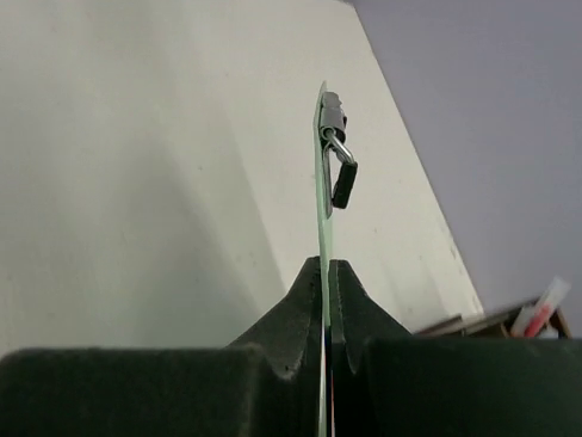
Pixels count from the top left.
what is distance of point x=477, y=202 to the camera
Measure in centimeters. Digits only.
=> 61.5
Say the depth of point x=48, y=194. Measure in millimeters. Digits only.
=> 322
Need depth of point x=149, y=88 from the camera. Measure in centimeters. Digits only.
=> 40.4
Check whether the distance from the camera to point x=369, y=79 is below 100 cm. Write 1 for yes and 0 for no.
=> 1
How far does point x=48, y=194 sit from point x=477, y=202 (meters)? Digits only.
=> 0.506
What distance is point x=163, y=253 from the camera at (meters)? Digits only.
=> 0.355
